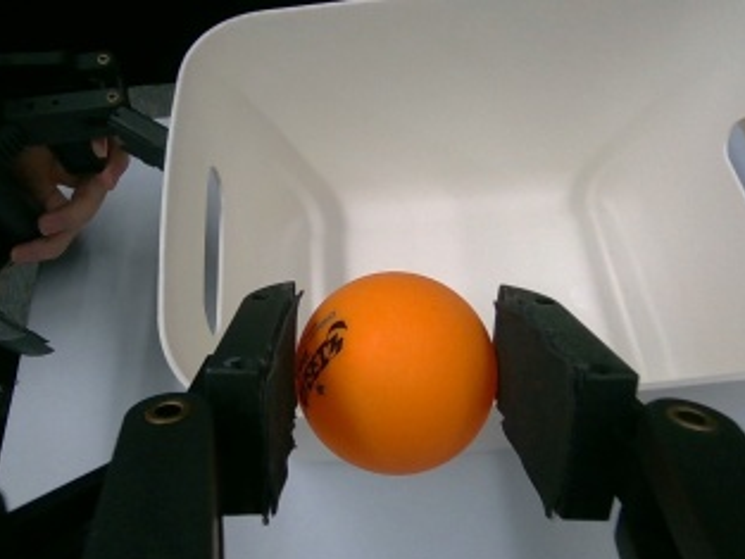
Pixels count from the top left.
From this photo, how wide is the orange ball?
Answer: 35 millimetres.
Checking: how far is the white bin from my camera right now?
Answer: 304 millimetres.
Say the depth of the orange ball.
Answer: 80 millimetres.
